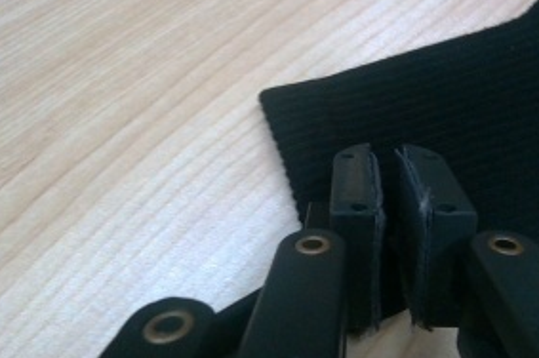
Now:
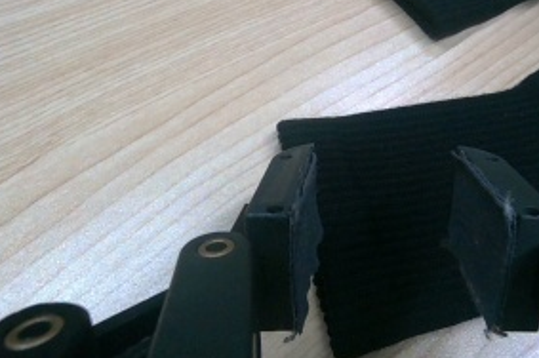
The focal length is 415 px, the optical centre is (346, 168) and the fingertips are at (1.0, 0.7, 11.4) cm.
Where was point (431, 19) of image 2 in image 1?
out of view
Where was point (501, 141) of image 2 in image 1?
[509, 79]
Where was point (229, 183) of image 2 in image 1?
[217, 158]
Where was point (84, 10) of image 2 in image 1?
[68, 1]
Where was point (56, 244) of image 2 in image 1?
[60, 235]
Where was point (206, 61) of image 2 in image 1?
[188, 35]
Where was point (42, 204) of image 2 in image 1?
[44, 199]
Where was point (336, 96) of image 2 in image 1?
[323, 51]
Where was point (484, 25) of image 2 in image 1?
out of view
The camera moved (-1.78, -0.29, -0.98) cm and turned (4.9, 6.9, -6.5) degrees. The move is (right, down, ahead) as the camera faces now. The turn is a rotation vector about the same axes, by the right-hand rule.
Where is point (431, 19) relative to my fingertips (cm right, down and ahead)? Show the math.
Match in image 1: out of view, so can't triangulate
Estimated depth ≈ 16.9 cm
Right of the camera = (x - centre x) · depth / focal length = (431 - 346) · 16.9 / 415 = 3.5 cm
Down from the camera = (y - centre y) · depth / focal length = (19 - 168) · 16.9 / 415 = -6.1 cm
Offset = (right, down, depth) - fingertips = (3.5, -6.1, 16.9) - (1.0, 0.7, 11.4) = (2.5, -6.8, 5.5) cm
Between the fingers? no
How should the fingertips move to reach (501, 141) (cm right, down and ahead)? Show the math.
Match in image 1: (509, 79)
Lens distortion: small
Without the rotation = (509, 79) rotated by (-4.9, -6.9, 6.5) degrees = (459, 133)
Parallax in x = 459 - 501 = -42 px
Pixels from centre = 459 - 346 = 113 px
Depth = (focal length · move right - pixels from centre · move ahead) / parallax = (415 · (-1.78) - 113 · (-0.98)) / (-42) = (-738.7 - (-110.74)) / (-42) = -627.96 / (-42) = 15.0 cm
Right of the camera = (x - centre x) · depth / focal length = (501 - 346) · 15.0 / 415 = 5.6 cm
Down from the camera = (y - centre y) · depth / focal length = (141 - 168) · 15.0 / 415 = -1.0 cm
Offset = (right, down, depth) - fingertips = (5.6, -1.0, 15.0) - (1.0, 0.7, 11.4) = (4.6, -1.7, 3.6) cm
Between the fingers? no
